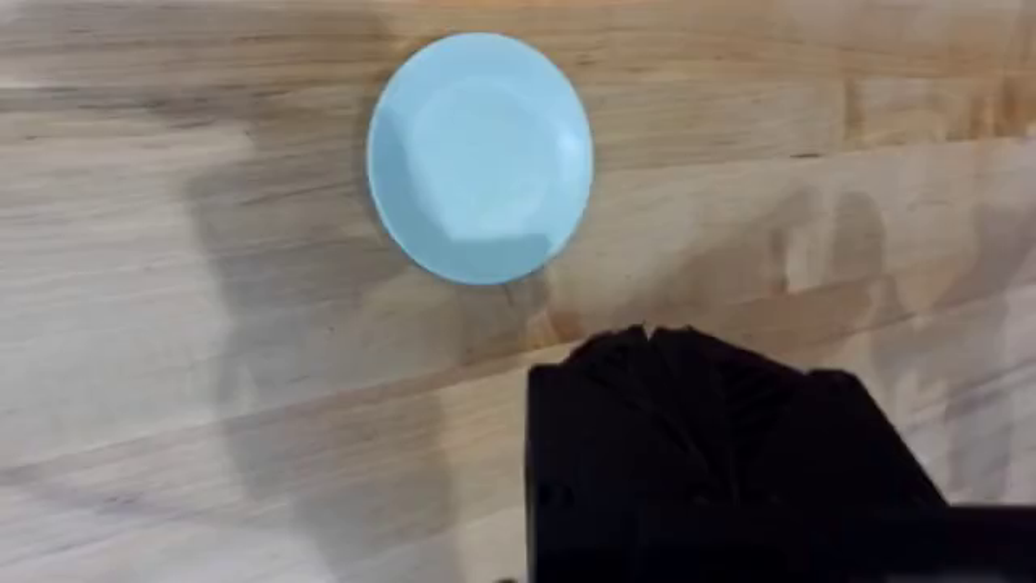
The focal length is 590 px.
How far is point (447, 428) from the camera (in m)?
0.307
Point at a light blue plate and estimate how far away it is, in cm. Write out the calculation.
Pixel: (479, 143)
Edge pixels: (479, 34), (479, 284)
Apparent size = 284 - 34 = 250 px
Real size ≈ 11.4 cm
Depth = focal length × real size / apparent size = 590 × 11.4 / 250 = 26.9 cm
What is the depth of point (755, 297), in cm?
38.9
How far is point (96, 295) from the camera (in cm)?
22.6
